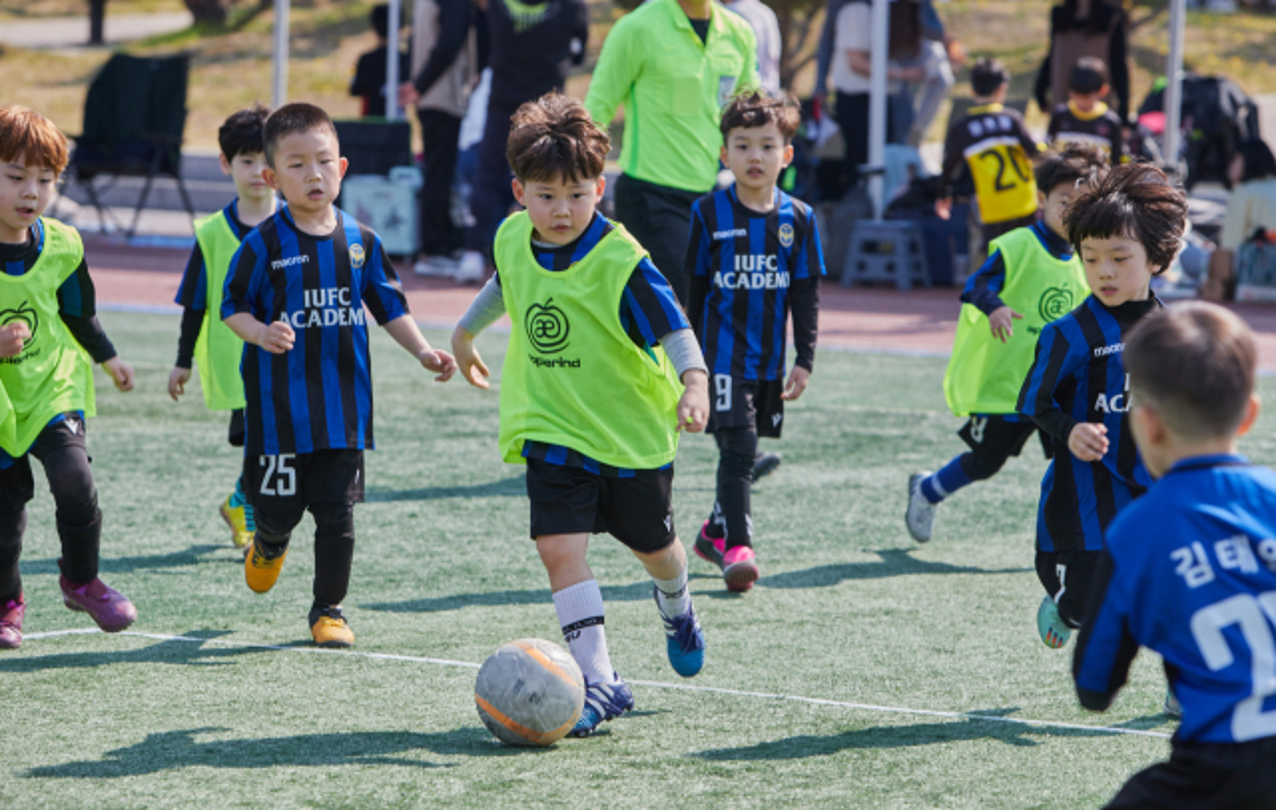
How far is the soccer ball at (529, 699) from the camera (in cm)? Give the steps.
Edge pixels: (474, 692), (585, 692)
Real span ≈ 25.4 cm
Apparent span = 585 − 474 = 111 px
Focal length ≈ 3380 px
Distance = focal length × real span ÷ apparent span = 3380 × 25.4 ÷ 111 = 773.4 cm
